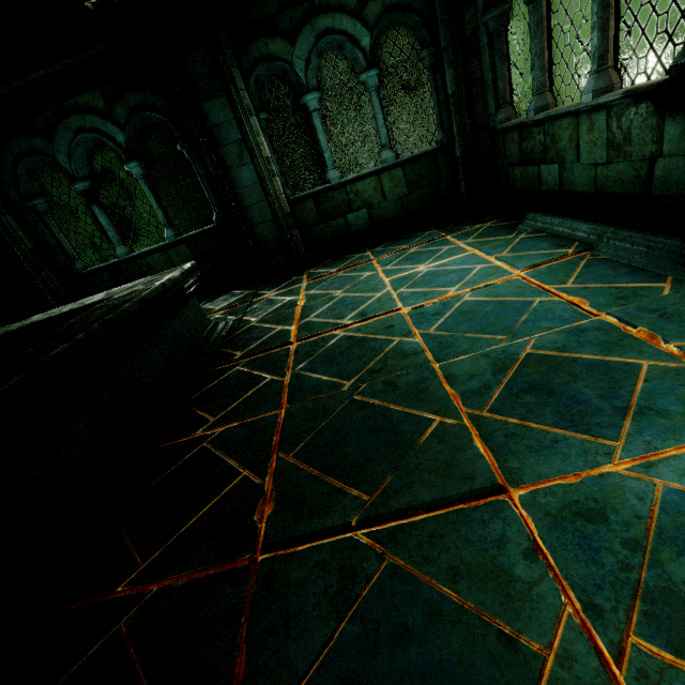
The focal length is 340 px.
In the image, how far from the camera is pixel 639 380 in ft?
5.71

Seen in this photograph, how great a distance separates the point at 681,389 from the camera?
162 cm

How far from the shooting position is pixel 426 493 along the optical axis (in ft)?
4.99

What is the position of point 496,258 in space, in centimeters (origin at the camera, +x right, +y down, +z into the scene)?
(168, -92, 375)

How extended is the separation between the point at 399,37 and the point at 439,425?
35.5 m

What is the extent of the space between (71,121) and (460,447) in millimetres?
6951

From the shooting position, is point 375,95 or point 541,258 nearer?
point 541,258

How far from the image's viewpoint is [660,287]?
2.37 metres

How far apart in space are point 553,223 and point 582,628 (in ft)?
13.0

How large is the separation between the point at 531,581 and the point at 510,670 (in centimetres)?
27

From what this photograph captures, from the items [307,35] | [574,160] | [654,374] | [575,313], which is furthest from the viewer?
[307,35]

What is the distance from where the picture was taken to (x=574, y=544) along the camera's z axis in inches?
47.6

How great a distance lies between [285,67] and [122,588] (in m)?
6.22

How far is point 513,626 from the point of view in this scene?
1069 millimetres

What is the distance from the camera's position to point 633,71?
3012mm

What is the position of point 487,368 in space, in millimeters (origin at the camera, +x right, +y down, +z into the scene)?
(930, 168, 2195)

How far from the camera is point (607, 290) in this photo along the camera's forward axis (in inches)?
100

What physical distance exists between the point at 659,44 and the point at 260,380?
19.0 metres

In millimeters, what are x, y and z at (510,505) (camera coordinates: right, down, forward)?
(683, 666, 1396)

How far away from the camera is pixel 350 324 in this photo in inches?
135

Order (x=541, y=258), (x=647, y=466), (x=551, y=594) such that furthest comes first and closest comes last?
1. (x=541, y=258)
2. (x=647, y=466)
3. (x=551, y=594)

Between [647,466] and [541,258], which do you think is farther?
[541,258]

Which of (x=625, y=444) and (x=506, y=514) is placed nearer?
(x=506, y=514)
